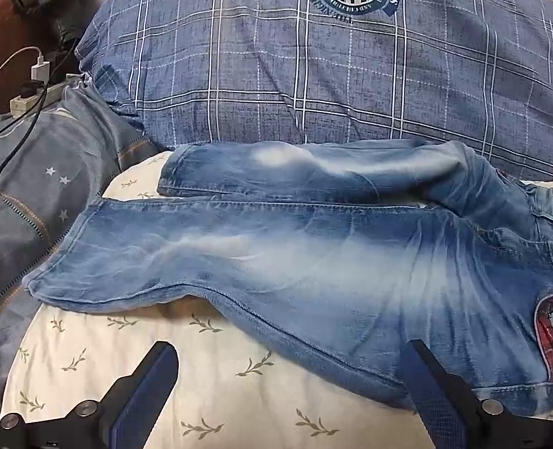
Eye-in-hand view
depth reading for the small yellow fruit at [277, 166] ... Not visible.
can see the cream leaf-print bedspread ... YES.
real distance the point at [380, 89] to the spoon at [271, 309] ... Not in frame.
